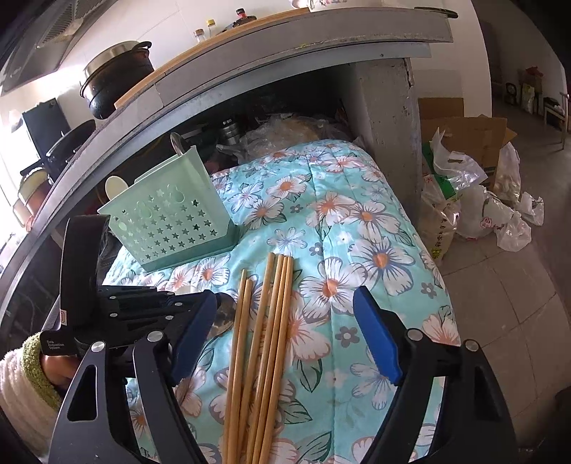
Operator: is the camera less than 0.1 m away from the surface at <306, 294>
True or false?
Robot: False
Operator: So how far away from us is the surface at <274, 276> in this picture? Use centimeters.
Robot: The camera is 23 cm from the surface at <274, 276>.
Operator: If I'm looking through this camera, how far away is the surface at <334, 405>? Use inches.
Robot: I'd say 5 in.
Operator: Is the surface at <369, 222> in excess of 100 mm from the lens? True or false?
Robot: True
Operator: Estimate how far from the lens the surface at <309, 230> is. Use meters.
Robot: 0.25 m.
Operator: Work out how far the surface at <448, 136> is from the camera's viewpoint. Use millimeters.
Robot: 493 mm from the camera.
